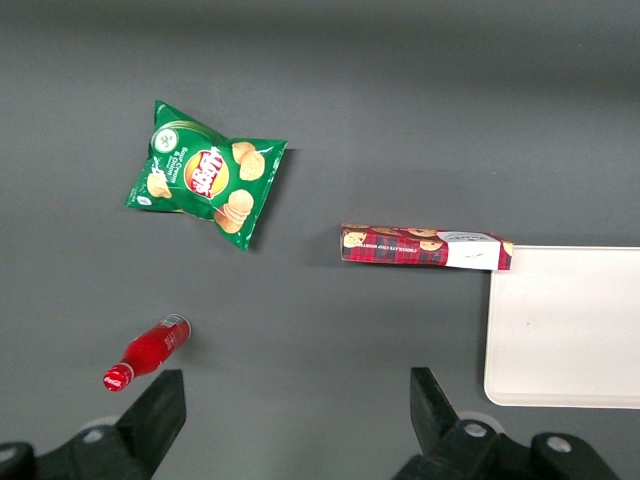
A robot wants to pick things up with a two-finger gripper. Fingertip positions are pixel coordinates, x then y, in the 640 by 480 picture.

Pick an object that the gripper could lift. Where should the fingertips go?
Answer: [[413, 273], [420, 225]]

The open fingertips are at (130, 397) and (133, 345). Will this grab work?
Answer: Yes

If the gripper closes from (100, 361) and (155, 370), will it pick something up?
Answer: Yes

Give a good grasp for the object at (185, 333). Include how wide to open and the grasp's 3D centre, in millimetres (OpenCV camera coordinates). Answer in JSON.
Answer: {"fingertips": [[106, 352], [147, 388]], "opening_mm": 67, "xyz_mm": [-245, 157, 481]}

